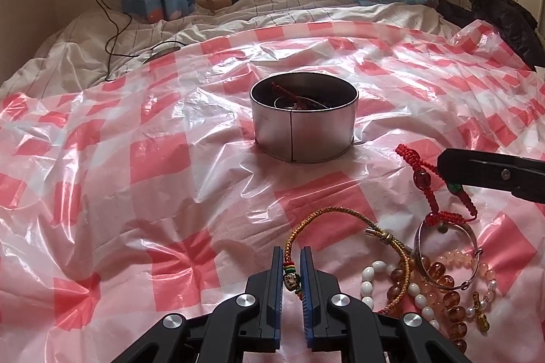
| depth reading for the white striped duvet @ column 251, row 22 | 0.53 metres |
| the round metal tin est. width | 0.09 metres |
| measured depth of the round metal tin | 0.18 metres |
| depth reading for the red-and-white checked plastic sheet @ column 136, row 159 | 0.18 metres |
| true distance the red-and-white checked plastic sheet to the white striped duvet | 0.58 metres |
